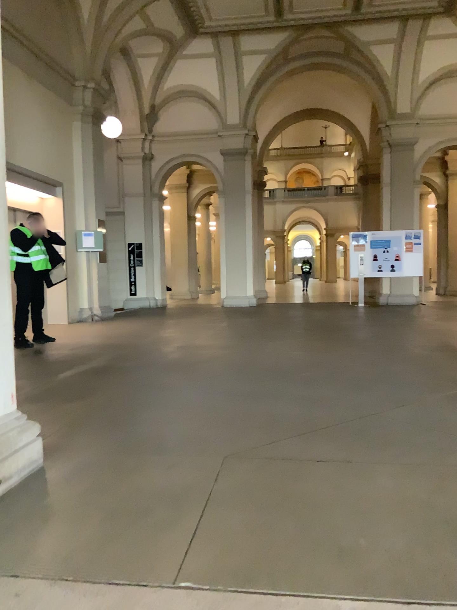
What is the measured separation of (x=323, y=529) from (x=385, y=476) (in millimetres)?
545

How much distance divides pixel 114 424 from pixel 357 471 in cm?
142

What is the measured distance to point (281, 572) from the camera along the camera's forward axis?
4.85 feet

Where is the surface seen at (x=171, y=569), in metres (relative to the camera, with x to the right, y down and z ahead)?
(-0.17, 0.80, 1.50)

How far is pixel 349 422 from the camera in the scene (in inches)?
116

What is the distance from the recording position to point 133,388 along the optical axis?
3.82 metres

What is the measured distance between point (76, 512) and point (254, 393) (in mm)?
1947

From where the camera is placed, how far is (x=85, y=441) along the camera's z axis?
104 inches

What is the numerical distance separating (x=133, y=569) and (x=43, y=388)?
2538mm

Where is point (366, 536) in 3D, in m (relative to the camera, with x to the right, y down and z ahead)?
(0.46, 0.78, 1.67)

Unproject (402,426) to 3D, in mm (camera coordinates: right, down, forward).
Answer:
(974, 714, 2820)

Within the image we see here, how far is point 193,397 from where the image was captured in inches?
139

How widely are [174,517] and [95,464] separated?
65cm

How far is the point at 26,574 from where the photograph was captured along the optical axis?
4.89 feet

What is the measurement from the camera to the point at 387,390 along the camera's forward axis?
3.66m

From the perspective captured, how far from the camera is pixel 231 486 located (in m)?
2.07

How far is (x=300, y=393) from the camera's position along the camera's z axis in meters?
3.64
